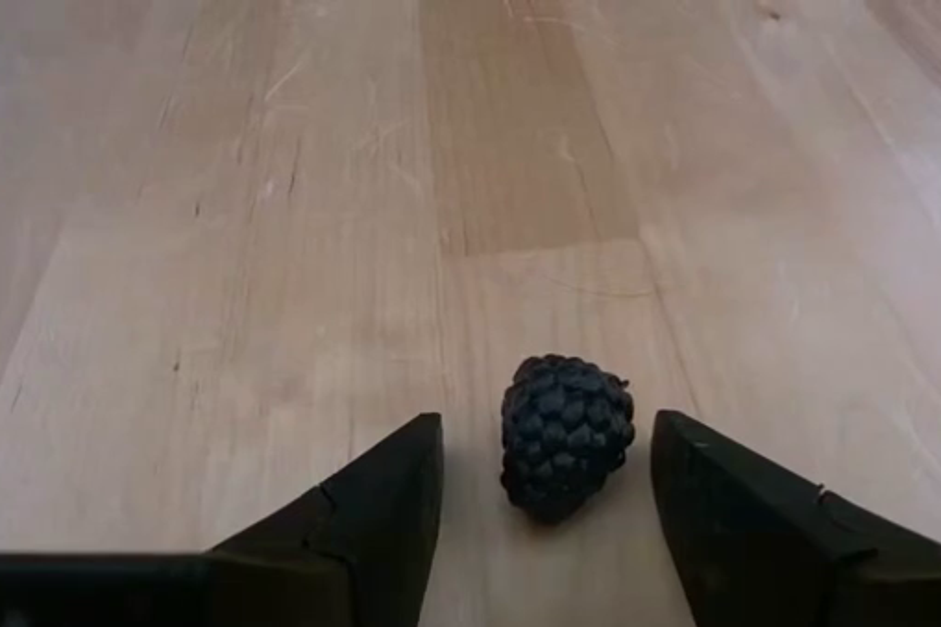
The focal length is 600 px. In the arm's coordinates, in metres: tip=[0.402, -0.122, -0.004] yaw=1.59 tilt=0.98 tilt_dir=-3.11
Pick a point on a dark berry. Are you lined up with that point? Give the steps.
Dark berry: pixel (566, 439)
Going straight down, the gripper lands at: (539, 443)
Gap right in the image ≈ 0.003 m
Gap up in the image ≈ -0.007 m
Image right, in the arm's axes = (cos(yaw), sin(yaw)) = (cos(1.59), sin(1.59)) = (-0.019, 1.000)
Image up, in the arm's axes = (-sin(yaw), cos(yaw)) = (-1.000, -0.019)
Move = gap right · image right + gap up · image up = 0.003 · (-0.019, 1.000) + (-0.007) · (-1.000, -0.019) = (0.007, 0.003) m
Goal = tip + move = (0.402, -0.122) + (0.007, 0.003) = (0.409, -0.119) m
Length of the move = √(0.007² + 0.003²) = 0.008 m
Lined up (within 0.02 m)? 0.008 < 0.02, so yes
